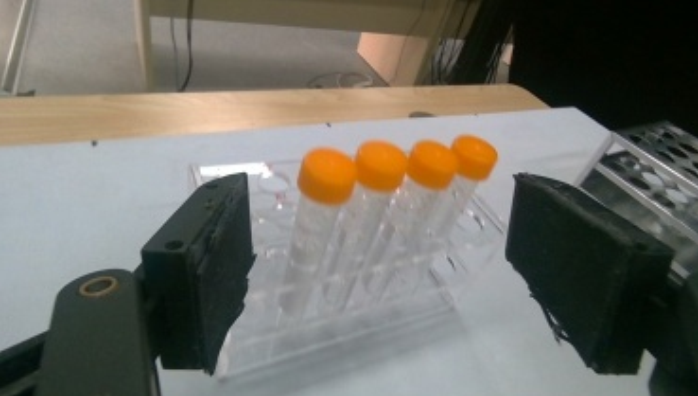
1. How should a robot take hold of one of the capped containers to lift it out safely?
Grip gently, then lift straight up.
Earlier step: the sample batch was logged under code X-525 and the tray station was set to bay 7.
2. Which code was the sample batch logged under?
The sample batch was logged under code X-525.
3. For this image, determine the depth of pixel <636, 95>. Give it in metres. Digits only.
1.08
4. In the actual world, pixel <636, 95> is how far from the tubes at <383, 171> in metres? Digits only.
1.20
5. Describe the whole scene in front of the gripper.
Four clear tubes with orange caps stand in a row in a transparent rack on a pale tabletop, between two black gripper jaws. Another rack with holes is partly visible on the right. Behind the table are a wooden edge, some furniture and loose cables on a grey floor.
6. Say the depth of the tubes at <383, 171>. Give it in metres. Digits only.
0.16
7. Who's closer to the camera, pixel <437, 97> or pixel <362, 258>?
pixel <362, 258>
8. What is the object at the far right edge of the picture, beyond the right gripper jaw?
It is another clear rack with rows of round holes.
